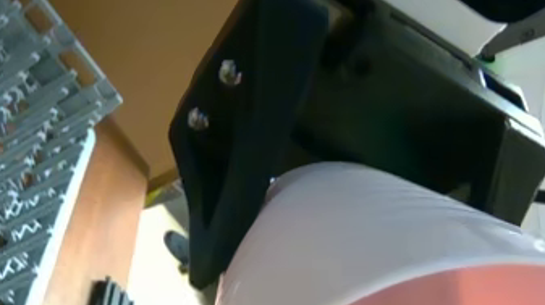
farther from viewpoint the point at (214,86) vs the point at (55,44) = The point at (55,44)
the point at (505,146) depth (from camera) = 0.16 m
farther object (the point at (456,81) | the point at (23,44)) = The point at (23,44)
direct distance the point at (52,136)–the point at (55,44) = 0.13 m
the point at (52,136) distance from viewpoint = 0.68 m
